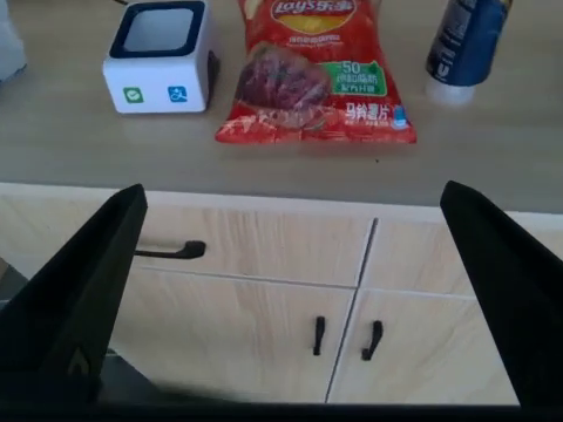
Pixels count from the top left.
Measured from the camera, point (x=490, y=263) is 4 inches away.
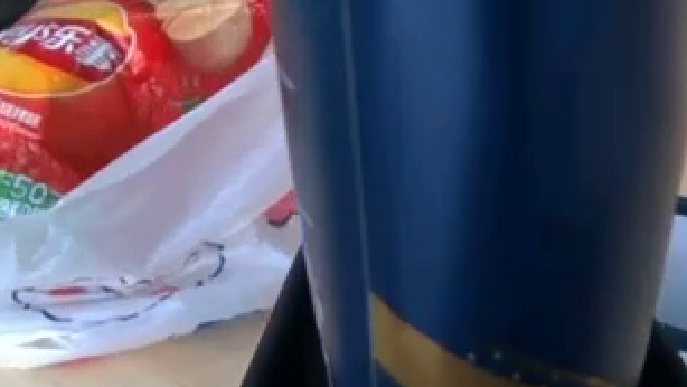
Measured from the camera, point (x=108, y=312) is 12 inches away.
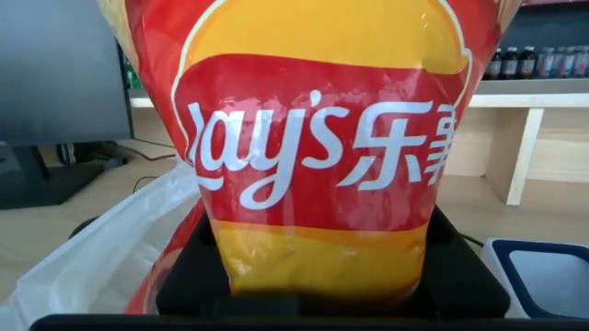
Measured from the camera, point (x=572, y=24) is 65 inches away.
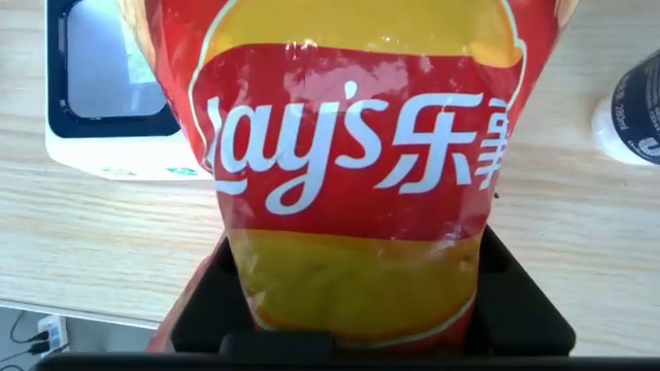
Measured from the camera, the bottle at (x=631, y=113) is 6 inches away.
